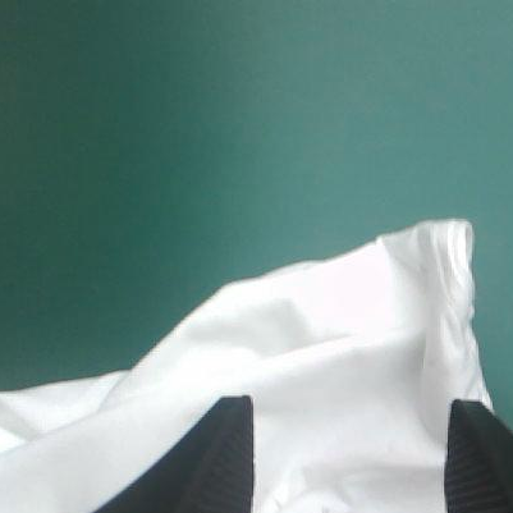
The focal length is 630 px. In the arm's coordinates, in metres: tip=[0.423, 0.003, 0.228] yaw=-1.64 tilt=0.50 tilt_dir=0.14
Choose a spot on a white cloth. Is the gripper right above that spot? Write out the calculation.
White cloth: pixel (351, 348)
Going straight down, the gripper lands at: (379, 399)
Error right in the picture ≈ -0.010 m
Error up in the picture ≈ 0.019 m
Picture right, in the arm's axes = (cos(yaw), sin(yaw)) = (cos(-1.64), sin(-1.64)) = (-0.069, -0.998)
Picture up, in the arm's axes = (-sin(yaw), cos(yaw)) = (0.998, -0.069)
Move = error right × picture right + error up × picture up = -0.010 × (-0.069, -0.998) + 0.019 × (0.998, -0.069) = (0.020, 0.009) m
New position = tip + move = (0.423, 0.003) + (0.020, 0.009) = (0.443, 0.012) m
Length of the move = √(0.020² + 0.009²) = 0.022 m
Lined up (within 0.02 m)? 0.022 ≥ 0.02, so no
